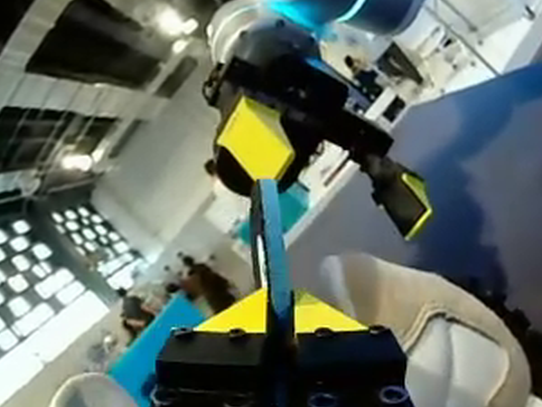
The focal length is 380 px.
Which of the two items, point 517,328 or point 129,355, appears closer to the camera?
point 517,328

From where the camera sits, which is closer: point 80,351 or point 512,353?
point 512,353

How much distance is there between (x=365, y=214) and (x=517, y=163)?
0.34 m

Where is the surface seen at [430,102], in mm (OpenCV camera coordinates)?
(343, -209, 747)

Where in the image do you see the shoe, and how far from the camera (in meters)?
(476,380), 0.094 meters

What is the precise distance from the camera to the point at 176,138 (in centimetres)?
651.6

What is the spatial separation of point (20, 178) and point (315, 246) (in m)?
7.10

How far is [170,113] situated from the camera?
6.47 meters

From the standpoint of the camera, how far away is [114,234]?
271.74 inches

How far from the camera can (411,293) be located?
0.11m

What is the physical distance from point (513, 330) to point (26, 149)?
727.8 centimetres

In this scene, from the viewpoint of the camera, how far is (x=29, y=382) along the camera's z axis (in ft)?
16.87

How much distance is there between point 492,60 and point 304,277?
269.7 cm

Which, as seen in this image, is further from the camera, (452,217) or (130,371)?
(130,371)

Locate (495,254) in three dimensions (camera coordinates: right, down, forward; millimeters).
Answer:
(156, 41, 234)

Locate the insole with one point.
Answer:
(270, 225)

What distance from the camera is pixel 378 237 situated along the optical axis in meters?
0.48

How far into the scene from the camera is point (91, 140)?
651.8 cm

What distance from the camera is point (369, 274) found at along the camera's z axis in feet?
0.39
